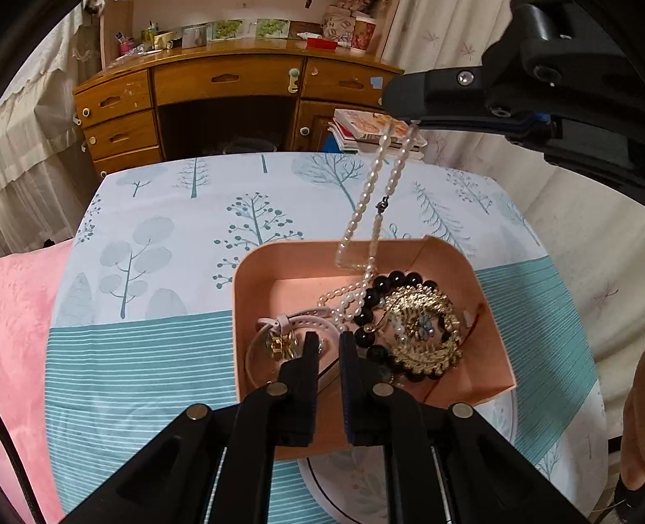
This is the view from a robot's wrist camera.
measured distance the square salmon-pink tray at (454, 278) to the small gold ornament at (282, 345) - 14.5 centimetres
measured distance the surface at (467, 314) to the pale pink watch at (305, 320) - 12.8 centimetres
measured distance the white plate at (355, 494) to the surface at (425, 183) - 35.8 centimetres
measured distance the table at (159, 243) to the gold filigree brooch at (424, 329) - 23.5 centimetres
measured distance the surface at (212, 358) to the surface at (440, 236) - 25.5 centimetres
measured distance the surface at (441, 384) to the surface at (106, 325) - 27.0 centimetres
